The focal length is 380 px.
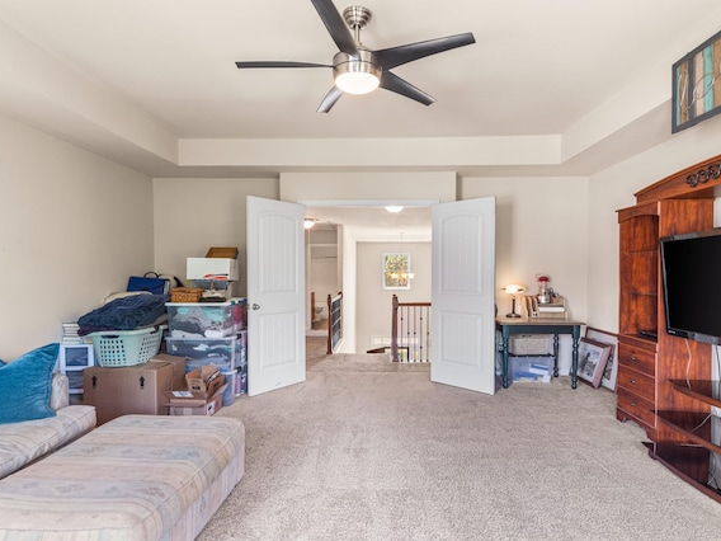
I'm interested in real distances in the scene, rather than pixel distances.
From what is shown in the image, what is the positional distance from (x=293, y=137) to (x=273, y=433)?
2.88 meters

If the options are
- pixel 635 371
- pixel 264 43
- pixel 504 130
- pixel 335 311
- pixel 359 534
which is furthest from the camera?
pixel 335 311

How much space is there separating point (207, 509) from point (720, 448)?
2724 millimetres

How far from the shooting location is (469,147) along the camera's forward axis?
396 centimetres

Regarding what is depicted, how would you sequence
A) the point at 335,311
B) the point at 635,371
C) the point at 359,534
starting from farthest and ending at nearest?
the point at 335,311
the point at 635,371
the point at 359,534

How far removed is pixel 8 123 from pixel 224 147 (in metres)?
1.70

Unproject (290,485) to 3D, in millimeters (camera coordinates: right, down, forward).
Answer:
(-407, 1255, 2251)

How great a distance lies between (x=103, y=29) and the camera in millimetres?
2308

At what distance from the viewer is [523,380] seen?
168 inches

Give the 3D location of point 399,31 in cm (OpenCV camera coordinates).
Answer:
(23, -140, 223)

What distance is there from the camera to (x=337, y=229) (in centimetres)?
935

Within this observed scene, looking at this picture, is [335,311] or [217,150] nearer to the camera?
[217,150]

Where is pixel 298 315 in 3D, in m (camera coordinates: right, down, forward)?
(-0.69, 0.51, 4.35)

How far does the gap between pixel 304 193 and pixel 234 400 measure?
2303mm

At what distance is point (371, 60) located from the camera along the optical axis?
6.55 ft

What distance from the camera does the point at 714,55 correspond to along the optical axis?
2018mm

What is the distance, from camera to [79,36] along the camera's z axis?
7.81ft

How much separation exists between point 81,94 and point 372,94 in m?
2.11

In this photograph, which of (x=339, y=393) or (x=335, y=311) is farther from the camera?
(x=335, y=311)

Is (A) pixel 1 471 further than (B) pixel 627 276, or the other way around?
(B) pixel 627 276

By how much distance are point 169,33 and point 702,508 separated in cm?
399

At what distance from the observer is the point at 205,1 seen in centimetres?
204

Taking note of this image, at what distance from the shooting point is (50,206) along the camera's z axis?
3228 millimetres
